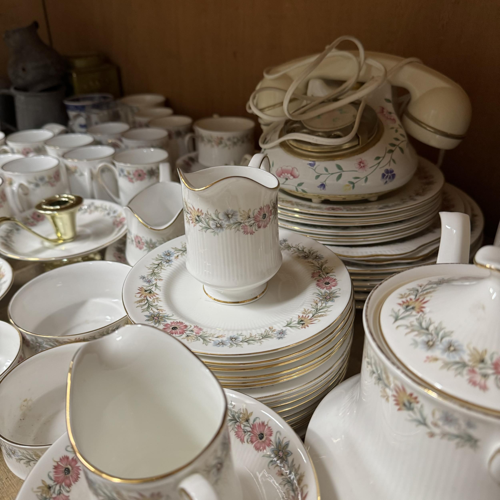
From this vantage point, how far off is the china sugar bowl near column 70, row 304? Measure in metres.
0.668 m

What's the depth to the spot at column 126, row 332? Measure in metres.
0.451 m

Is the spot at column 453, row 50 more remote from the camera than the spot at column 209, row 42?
no

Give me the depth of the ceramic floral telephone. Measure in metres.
0.642 m

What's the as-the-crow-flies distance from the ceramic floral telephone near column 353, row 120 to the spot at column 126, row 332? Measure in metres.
0.312 m

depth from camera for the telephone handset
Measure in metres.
0.654 m

